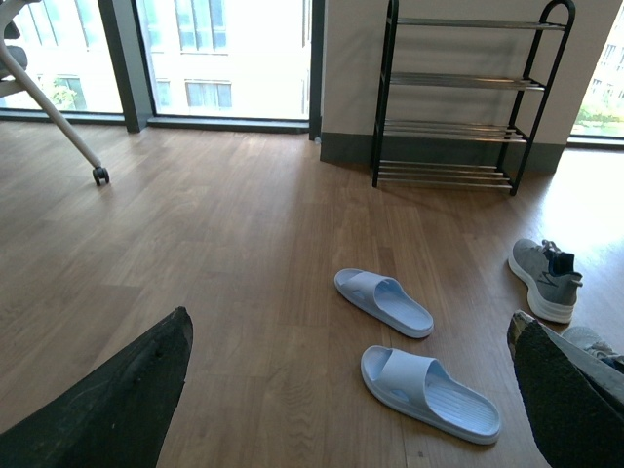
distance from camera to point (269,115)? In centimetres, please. approx. 199.0cm
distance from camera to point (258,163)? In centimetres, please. approx. 147.2cm
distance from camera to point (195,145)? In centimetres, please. approx. 164.8cm
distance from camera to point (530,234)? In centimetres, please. approx. 102.6cm
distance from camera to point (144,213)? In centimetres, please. approx. 116.4cm
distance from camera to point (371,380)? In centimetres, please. approx. 62.5cm
